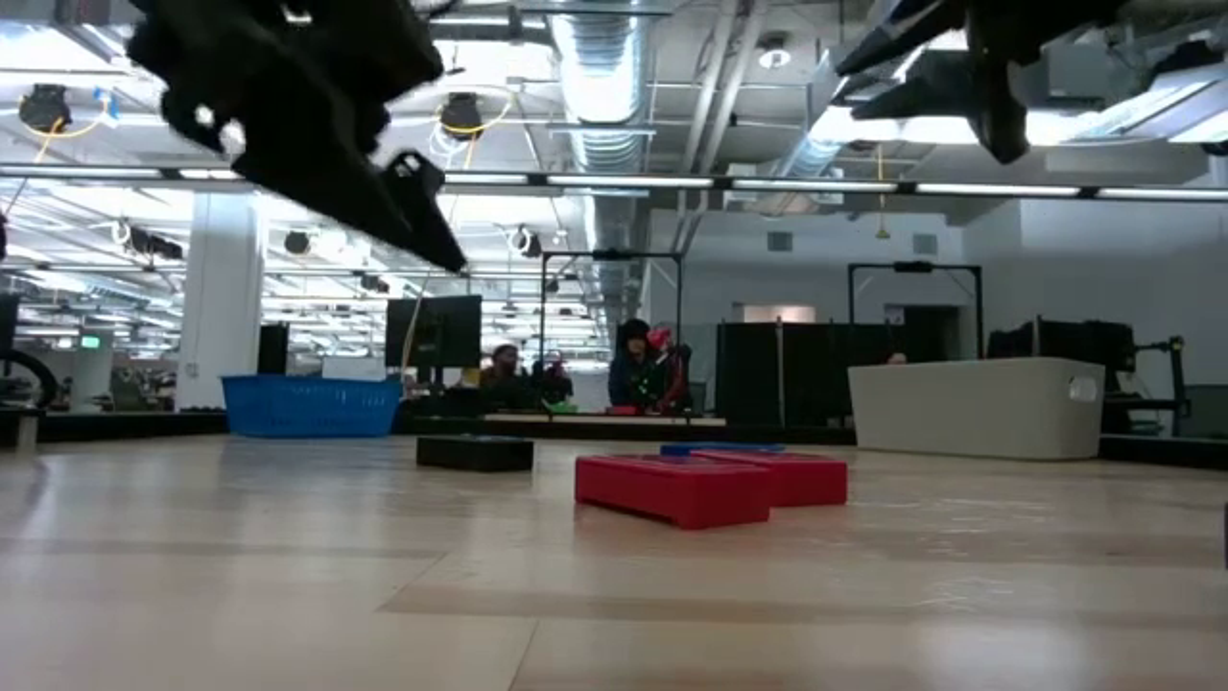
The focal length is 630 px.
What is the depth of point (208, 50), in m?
0.25
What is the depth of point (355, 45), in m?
0.32
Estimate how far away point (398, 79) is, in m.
0.35
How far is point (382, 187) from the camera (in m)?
0.29
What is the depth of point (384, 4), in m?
0.32
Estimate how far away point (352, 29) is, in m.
0.32
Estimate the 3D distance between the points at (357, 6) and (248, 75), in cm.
7.5
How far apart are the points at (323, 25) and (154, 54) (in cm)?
11.5
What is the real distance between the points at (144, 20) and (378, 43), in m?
0.14
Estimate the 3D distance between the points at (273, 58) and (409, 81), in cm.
9.2
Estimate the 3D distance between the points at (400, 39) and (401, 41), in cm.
0.2
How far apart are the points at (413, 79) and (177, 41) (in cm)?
12.4
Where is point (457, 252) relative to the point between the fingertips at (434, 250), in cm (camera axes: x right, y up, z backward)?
0.4, 0.4, -3.1
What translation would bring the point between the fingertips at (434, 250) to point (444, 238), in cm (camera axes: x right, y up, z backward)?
-0.4, 1.2, -3.4
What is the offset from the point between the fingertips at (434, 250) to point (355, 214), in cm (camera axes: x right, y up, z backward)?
-2.6, 1.2, 3.6
